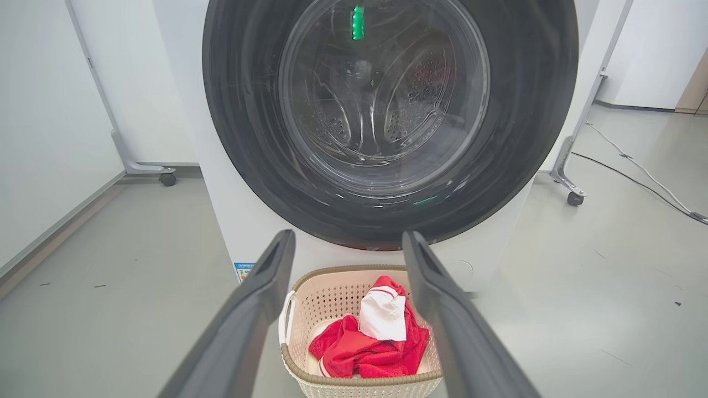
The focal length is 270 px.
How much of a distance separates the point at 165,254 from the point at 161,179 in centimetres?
50.6

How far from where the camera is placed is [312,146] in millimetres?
459

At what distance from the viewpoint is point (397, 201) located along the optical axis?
45.7 centimetres

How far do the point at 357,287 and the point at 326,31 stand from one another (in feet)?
1.507

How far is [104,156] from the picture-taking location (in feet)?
3.080

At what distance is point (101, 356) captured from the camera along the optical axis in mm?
514

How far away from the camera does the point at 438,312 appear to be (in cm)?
7.1

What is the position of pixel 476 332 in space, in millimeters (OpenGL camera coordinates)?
(28, -31, -62)

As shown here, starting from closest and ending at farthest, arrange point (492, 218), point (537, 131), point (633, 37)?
point (537, 131) → point (492, 218) → point (633, 37)

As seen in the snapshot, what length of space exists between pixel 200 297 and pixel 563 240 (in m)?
1.071

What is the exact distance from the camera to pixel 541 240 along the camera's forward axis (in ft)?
2.818

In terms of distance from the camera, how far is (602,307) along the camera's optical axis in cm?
64.2

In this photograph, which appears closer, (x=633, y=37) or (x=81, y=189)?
(x=81, y=189)

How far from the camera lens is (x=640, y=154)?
1535 mm

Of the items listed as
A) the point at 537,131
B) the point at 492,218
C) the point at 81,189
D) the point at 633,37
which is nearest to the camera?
the point at 537,131

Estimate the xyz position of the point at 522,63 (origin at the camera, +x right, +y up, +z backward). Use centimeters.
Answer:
(21.0, 16.5, -33.2)

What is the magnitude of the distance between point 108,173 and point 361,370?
1106 mm

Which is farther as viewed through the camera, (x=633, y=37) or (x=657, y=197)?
(x=633, y=37)

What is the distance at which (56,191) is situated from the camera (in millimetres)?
746

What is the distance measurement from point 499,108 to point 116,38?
115.1 centimetres

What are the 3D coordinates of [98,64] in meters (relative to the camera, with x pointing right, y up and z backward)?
(-0.879, 0.451, -0.883)

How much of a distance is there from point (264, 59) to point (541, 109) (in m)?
0.370

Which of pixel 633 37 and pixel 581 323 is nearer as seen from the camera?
pixel 581 323
